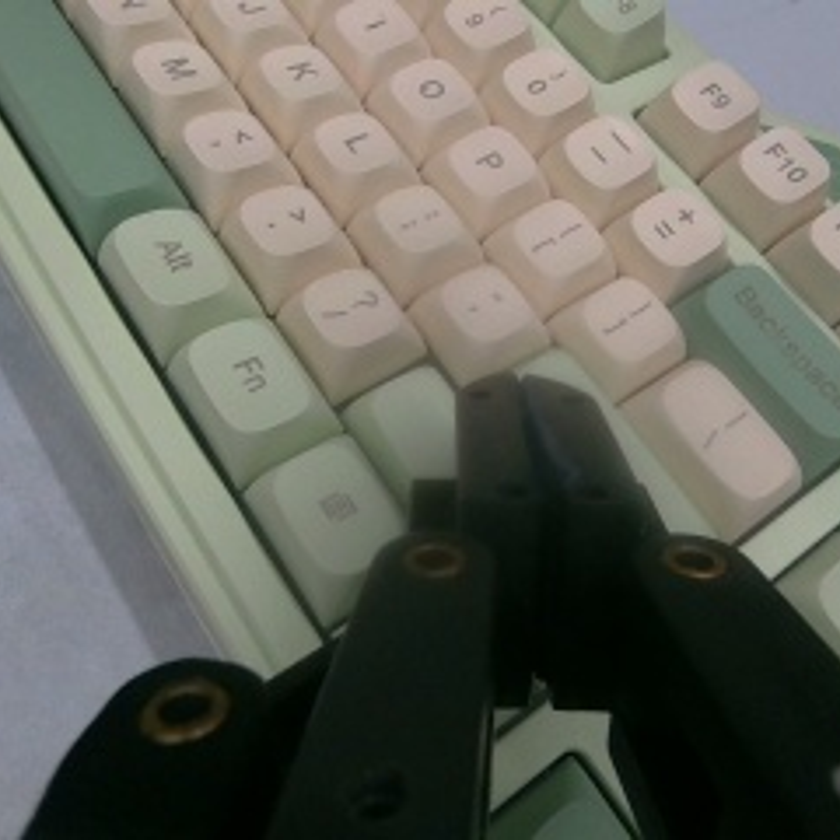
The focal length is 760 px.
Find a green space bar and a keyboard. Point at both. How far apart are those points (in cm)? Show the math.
Green space bar: pixel (89, 152), depth ≈ 12.2 cm
Keyboard: pixel (330, 204), depth ≈ 12.9 cm
Offset in the image plane ≈ 3.8 cm
Depth offset = 12.9 − 12.2 = 0.7 cm
Total distance = √(offset in the image plane² + depth offset²) = √(3.8² + 0.7²) = 3.9 cm
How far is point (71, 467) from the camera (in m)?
0.126
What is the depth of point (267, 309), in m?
0.119
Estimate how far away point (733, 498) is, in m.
0.114
